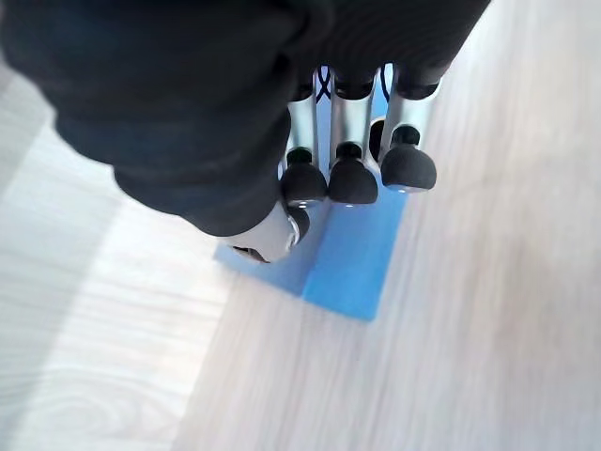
* **lens-to-spot at <155, 188> distance (millimeters):** 68
* **lens-to-spot at <270, 179> distance (millimeters):** 82
* **lens-to-spot at <283, 166> distance (millimeters):** 152
* **lens-to-spot at <299, 50> distance (millimeters):** 63
* **lens-to-spot at <375, 143> distance (millimeters):** 152
* **lens-to-spot at <346, 29> distance (millimeters):** 67
* **the spot at <17, 143> depth value (millimeters):** 317
